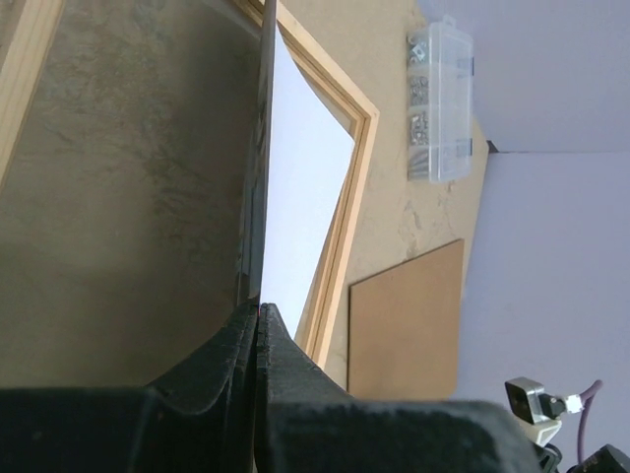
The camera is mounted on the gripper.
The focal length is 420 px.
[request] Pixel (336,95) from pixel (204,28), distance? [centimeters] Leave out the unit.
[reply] 16.3
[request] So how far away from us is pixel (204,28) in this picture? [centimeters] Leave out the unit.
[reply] 29.7
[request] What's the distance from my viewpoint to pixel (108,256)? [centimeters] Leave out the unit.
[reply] 25.3
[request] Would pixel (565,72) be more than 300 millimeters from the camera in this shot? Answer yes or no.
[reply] Yes.
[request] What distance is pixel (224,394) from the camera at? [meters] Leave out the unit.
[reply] 0.072
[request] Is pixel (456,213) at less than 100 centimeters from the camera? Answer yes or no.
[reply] Yes.
